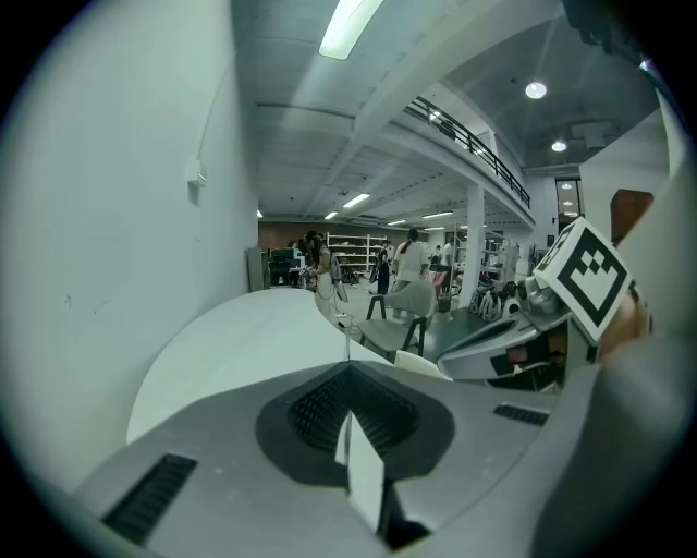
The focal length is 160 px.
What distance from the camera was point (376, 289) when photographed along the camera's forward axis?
189.21 inches

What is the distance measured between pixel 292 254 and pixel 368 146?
3110mm

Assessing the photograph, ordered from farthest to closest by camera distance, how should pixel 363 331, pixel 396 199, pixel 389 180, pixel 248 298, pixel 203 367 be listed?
pixel 396 199 → pixel 389 180 → pixel 363 331 → pixel 248 298 → pixel 203 367

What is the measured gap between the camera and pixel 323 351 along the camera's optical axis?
0.422 meters

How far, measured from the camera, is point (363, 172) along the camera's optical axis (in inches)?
116.81

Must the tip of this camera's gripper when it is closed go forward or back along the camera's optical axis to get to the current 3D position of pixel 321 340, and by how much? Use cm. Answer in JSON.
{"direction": "forward", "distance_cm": 36.5}

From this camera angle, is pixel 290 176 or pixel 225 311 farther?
pixel 290 176

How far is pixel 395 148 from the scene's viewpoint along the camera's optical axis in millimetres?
1763

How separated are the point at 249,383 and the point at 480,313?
3.334m

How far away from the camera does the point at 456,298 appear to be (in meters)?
3.118

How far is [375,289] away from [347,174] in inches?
123.52

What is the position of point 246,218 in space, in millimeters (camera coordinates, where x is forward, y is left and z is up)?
(1497, 1037, 655)

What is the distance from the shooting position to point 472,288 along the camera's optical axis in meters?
2.725

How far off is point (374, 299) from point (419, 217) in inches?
179.71

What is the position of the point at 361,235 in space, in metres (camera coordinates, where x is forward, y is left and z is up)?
(5.228, -0.476, 1.483)

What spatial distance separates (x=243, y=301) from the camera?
0.780 m

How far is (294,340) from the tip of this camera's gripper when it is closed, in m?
0.411

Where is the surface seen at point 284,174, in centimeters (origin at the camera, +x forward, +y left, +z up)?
(286.3, 124.2, 215.2)

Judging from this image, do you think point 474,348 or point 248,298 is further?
point 248,298

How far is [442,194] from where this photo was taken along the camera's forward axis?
12.240 ft

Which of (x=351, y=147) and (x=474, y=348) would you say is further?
(x=351, y=147)

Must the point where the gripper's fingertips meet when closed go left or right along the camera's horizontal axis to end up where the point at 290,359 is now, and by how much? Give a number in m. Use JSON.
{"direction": "left", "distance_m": 0.148}

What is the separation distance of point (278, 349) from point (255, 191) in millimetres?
2247

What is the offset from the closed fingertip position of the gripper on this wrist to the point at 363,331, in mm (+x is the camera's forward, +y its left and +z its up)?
(1061, -115, -318)

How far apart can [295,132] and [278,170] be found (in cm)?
116.6

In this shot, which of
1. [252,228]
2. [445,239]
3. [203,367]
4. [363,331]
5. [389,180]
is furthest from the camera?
[445,239]

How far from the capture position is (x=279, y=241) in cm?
488.6
